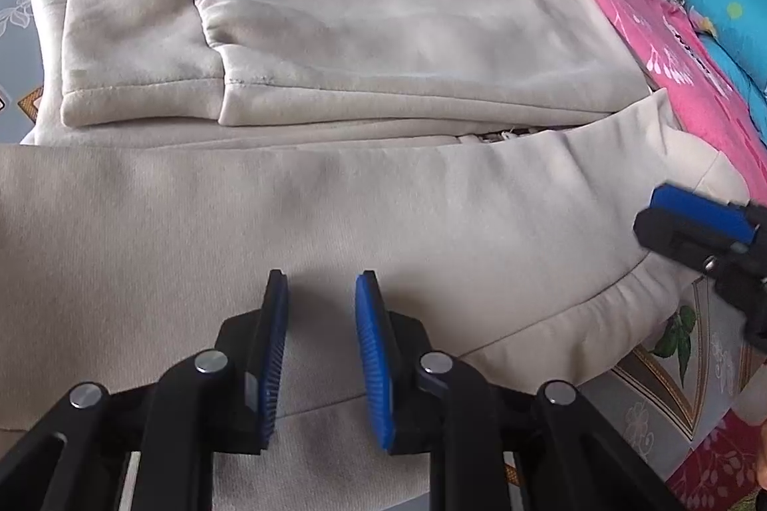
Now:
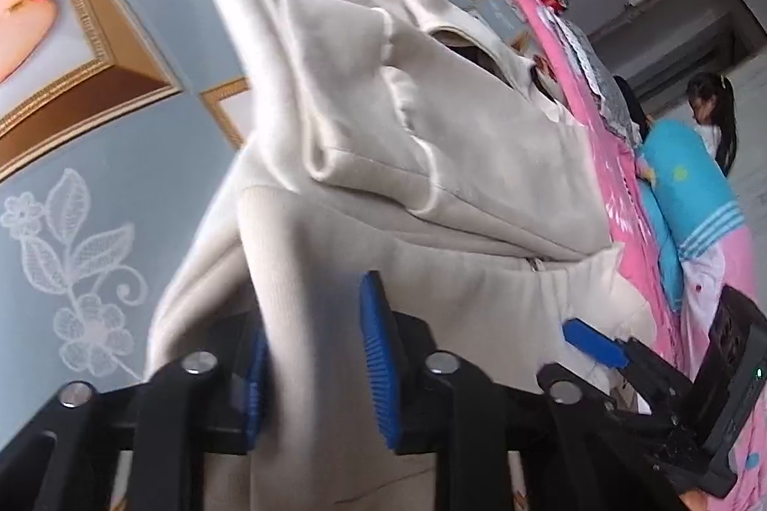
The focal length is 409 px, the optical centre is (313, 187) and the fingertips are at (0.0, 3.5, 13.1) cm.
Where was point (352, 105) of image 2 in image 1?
[125, 49]
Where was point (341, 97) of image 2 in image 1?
[110, 47]
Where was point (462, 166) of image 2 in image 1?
[335, 56]
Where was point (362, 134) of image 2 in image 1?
[107, 69]
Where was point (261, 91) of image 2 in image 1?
[46, 76]
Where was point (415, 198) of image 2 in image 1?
[200, 105]
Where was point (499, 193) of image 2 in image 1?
[409, 69]
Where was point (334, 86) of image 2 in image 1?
[104, 41]
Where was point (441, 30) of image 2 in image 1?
out of view
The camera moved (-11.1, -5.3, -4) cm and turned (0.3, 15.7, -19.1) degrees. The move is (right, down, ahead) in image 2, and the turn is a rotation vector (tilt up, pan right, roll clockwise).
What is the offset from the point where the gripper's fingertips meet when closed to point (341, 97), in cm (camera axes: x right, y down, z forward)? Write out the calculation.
In image 1: (110, 47)
Lens distortion: too large to triangulate
Depth by eye: about 16.4 cm
Right of the camera = (x - centre x) * depth / focal length = (341 - 313) * 16.4 / 409 = 1.1 cm
Down from the camera = (y - centre y) * depth / focal length = (97 - 187) * 16.4 / 409 = -3.6 cm
Offset = (right, down, depth) - fingertips = (1.1, -3.6, 16.4) - (0.0, 3.5, 13.1) = (1.1, -7.1, 3.3) cm
Between the fingers? no
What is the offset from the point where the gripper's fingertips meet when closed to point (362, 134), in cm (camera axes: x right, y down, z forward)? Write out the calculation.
In image 1: (107, 69)
Lens distortion: large, but it has little effect on this depth
Without the rotation = (107, 69) rotated by (-0.3, -15.7, 19.1) degrees = (7, -43)
Shift in x = 7 - 362 = -355 px
Pixels from centre = 7 - 313 = -306 px
Depth = (focal length * move right - pixels from centre * move ahead) / shift = (409 * (-11.1) - (-306) * (-4)) / (-355) = (-4539.9 - 1224) / (-355) = -5763.9 / (-355) = 16.2 cm
Right of the camera = (x - centre x) * depth / focal length = (362 - 313) * 16.2 / 409 = 1.9 cm
Down from the camera = (y - centre y) * depth / focal length = (134 - 187) * 16.2 / 409 = -2.1 cm
Offset = (right, down, depth) - fingertips = (1.9, -2.1, 16.2) - (0.0, 3.5, 13.1) = (1.9, -5.6, 3.1) cm
Between the fingers? no
